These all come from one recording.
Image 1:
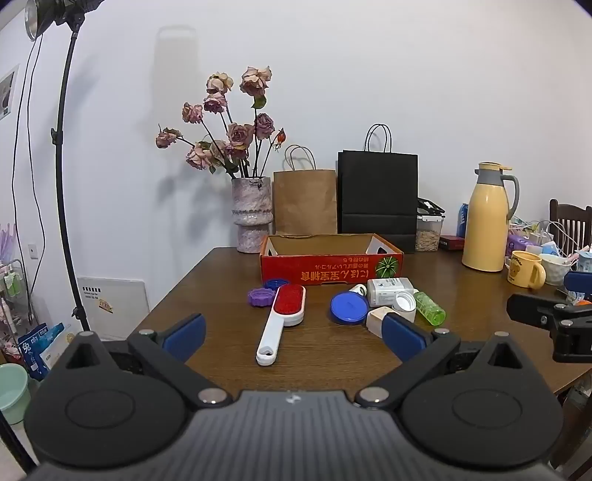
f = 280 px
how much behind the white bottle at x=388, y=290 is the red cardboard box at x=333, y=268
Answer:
approx. 4.8 in
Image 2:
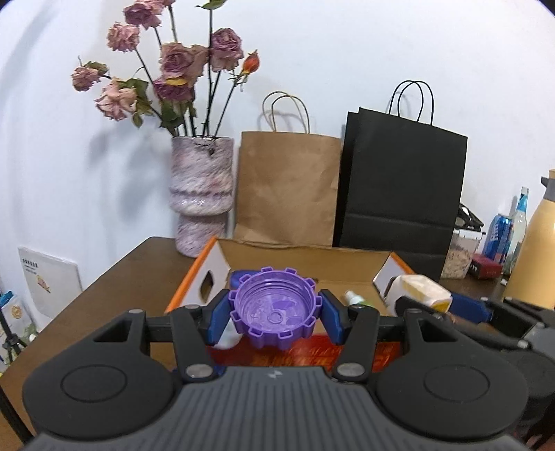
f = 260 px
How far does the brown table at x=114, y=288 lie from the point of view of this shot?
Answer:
approx. 14.2 in
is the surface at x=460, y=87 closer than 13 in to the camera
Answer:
no
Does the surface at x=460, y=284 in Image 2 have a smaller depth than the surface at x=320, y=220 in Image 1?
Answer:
yes
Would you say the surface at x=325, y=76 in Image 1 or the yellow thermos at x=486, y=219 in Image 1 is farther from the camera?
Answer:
the surface at x=325, y=76 in Image 1
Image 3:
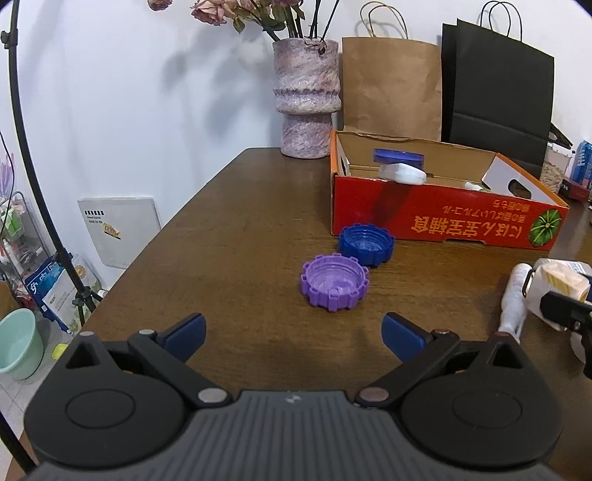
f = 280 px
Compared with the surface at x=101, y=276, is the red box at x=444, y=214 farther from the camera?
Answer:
no
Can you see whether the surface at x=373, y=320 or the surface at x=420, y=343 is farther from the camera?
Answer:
the surface at x=373, y=320
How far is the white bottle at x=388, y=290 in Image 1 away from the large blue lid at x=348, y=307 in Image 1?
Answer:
approx. 3.5 in
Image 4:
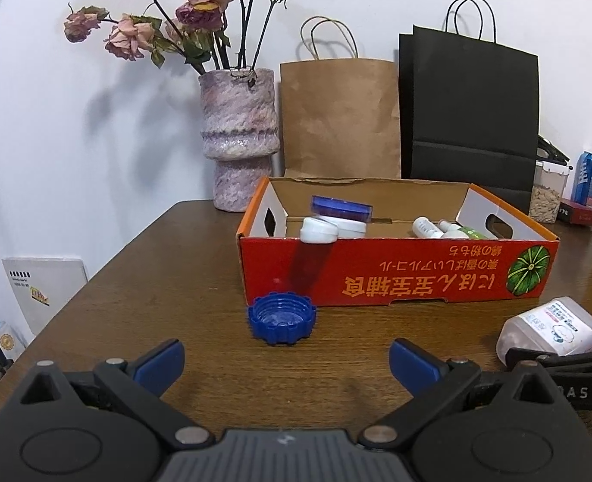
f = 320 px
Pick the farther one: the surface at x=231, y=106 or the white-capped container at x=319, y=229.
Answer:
the surface at x=231, y=106
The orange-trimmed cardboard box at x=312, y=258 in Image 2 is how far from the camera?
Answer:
approx. 17.8 in
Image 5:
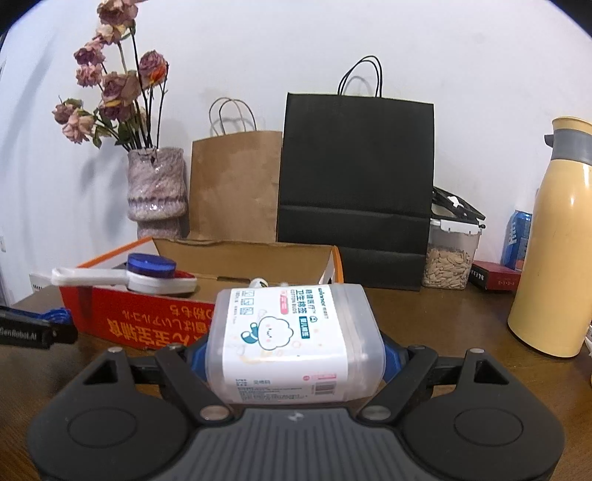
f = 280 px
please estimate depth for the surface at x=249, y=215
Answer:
approx. 19.2 in
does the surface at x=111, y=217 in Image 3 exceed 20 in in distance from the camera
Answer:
yes
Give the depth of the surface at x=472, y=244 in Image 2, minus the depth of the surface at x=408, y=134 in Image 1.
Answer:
-15.8 in
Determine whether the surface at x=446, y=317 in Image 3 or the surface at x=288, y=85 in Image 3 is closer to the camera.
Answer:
the surface at x=446, y=317 in Image 3
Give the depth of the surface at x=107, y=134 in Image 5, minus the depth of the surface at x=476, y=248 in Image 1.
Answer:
-9.6 in
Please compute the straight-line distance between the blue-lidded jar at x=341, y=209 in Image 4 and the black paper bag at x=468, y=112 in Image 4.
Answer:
approx. 13.0 in
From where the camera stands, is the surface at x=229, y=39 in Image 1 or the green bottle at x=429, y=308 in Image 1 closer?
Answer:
the green bottle at x=429, y=308 in Image 1
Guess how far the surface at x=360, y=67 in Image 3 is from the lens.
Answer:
approx. 17.9 in
